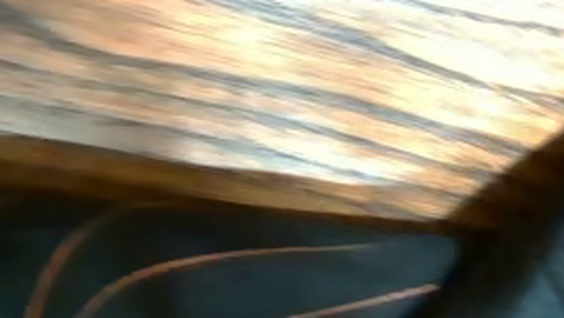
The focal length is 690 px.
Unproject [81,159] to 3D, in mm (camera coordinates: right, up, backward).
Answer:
(-31, 0, -110)

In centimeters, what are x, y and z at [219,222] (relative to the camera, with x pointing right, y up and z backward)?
(-1.0, -1.1, -11.3)

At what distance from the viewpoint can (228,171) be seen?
0.372ft

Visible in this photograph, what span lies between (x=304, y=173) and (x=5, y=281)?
0.159 ft

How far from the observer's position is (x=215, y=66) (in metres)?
0.10

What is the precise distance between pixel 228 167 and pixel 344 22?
0.097 feet

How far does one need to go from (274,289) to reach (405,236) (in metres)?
0.03

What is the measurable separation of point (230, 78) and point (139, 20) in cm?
1.6

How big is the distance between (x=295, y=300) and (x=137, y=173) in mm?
33

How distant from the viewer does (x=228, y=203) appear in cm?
11.6

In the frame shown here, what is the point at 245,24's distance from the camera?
0.10 m

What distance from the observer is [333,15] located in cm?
10.3

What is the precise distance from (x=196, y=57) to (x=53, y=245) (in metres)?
0.04

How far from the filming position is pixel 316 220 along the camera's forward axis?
11.9cm

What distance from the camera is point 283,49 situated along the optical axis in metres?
0.10

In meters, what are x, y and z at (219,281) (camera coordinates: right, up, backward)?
(-0.010, -0.019, -0.107)

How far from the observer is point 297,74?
0.11 meters

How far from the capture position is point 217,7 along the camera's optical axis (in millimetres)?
101
